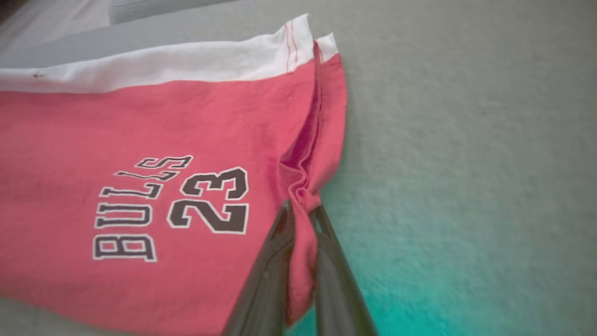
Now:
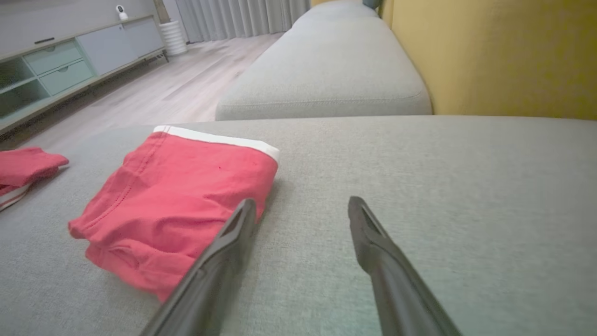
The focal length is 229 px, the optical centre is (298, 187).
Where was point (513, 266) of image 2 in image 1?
[517, 220]
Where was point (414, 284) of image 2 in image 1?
on the gripper
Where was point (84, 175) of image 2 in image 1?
out of view
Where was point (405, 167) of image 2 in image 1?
[351, 61]
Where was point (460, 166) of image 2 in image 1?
[439, 51]
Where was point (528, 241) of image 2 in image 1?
[543, 171]
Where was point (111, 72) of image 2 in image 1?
out of view
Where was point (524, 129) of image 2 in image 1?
out of view
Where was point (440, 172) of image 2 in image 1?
[407, 64]
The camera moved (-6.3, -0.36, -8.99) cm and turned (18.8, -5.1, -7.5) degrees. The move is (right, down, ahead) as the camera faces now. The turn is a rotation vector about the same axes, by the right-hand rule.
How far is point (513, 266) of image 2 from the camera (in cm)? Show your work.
In image 1: (517, 220)
Lens distortion: too large to triangulate
Depth: about 16.7 cm
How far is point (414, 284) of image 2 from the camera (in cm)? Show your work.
In image 1: it moves with the camera, so can't triangulate
Depth: about 6.5 cm
